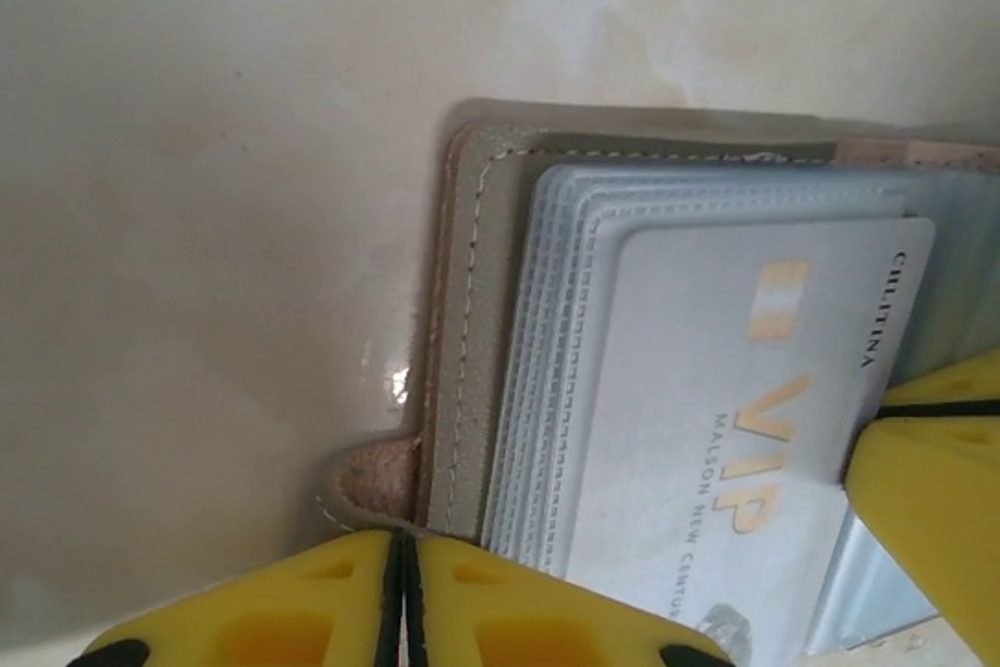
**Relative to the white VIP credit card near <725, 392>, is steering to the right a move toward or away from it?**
toward

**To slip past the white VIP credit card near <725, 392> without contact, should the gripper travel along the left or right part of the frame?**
left

